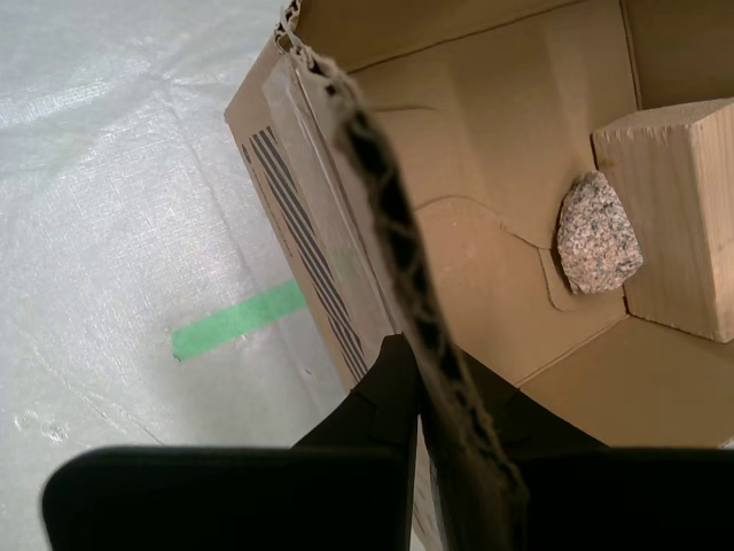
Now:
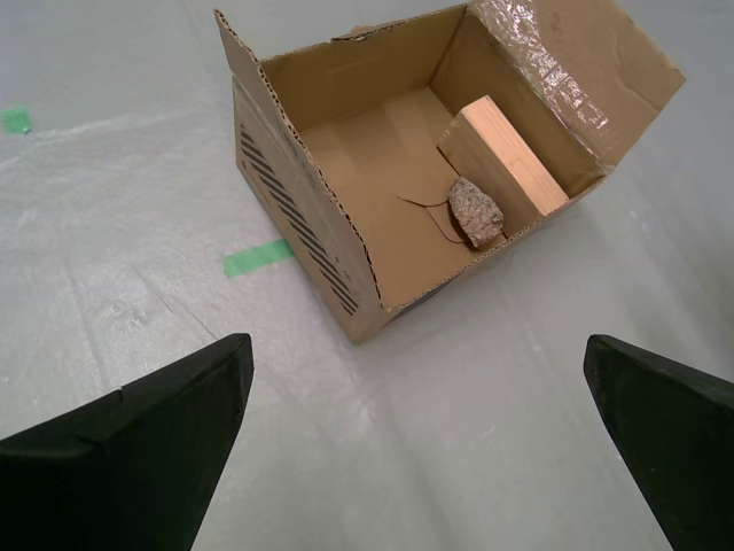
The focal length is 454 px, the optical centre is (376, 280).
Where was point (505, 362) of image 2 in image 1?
hidden
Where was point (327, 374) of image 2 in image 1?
hidden
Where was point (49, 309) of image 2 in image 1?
out of view
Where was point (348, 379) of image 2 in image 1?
hidden
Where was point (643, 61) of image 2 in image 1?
out of view
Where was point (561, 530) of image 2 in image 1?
out of view
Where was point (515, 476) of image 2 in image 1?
out of view
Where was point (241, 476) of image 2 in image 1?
out of view
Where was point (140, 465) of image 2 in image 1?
on the gripper
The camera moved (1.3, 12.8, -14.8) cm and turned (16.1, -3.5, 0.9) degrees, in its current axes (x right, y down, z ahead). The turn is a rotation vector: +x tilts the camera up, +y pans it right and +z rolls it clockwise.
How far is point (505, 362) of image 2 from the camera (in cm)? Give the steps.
Match in image 1: hidden, so can't triangulate
Estimated depth ≈ 41.7 cm
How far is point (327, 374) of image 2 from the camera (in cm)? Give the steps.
Match in image 1: hidden, so can't triangulate
Estimated depth ≈ 37.4 cm
